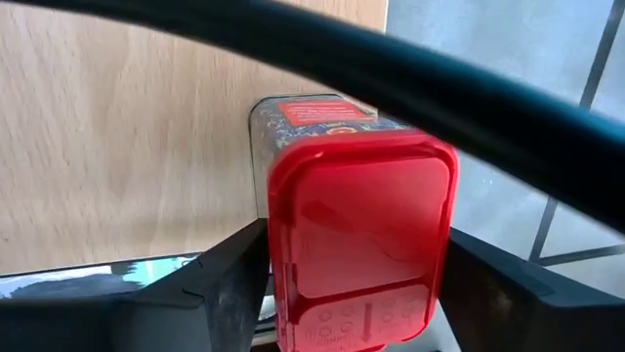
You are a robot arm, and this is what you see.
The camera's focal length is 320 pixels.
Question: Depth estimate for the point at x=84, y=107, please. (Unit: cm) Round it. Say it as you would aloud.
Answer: Twelve centimetres.

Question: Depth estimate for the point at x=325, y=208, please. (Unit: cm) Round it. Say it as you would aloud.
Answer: Seven centimetres.

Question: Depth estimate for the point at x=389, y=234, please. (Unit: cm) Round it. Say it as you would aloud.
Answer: Eight centimetres.

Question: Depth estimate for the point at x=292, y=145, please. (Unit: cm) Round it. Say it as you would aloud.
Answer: Seven centimetres.

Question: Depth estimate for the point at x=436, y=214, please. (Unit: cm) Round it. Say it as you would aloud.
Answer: Eight centimetres.

